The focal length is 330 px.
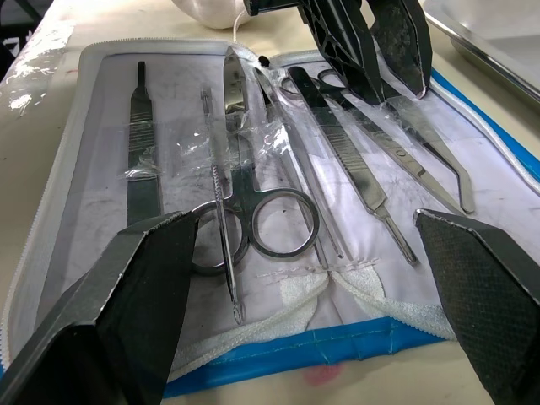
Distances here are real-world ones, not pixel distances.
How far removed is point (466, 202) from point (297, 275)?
0.215 feet

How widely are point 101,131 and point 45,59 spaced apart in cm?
10.0

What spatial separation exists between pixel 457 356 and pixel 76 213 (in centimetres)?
11.9

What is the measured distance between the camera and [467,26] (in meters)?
0.22

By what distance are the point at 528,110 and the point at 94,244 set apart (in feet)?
0.63

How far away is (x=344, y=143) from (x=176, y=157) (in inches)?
2.61

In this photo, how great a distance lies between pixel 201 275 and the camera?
96 millimetres

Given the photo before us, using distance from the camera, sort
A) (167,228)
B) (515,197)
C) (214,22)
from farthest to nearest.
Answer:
1. (214,22)
2. (515,197)
3. (167,228)

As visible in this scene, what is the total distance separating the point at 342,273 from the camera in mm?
95

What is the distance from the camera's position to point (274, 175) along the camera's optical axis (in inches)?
4.74

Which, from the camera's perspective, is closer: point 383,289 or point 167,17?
point 383,289

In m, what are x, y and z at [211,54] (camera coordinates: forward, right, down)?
(0.186, -0.032, -0.082)

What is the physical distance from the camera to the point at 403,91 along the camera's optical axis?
15.9 cm

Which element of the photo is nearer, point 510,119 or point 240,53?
point 510,119

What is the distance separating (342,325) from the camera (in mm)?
86

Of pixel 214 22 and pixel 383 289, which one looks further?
pixel 214 22

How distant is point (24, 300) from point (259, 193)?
0.239ft

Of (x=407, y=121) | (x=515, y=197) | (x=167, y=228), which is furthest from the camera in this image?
(x=407, y=121)

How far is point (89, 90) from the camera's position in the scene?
163mm

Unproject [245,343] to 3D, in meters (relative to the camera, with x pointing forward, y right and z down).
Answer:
(0.082, -0.005, 0.036)

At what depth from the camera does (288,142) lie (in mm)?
130

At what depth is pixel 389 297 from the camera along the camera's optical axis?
0.293 feet

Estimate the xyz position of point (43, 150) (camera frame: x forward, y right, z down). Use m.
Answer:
(0.130, -0.089, -0.019)
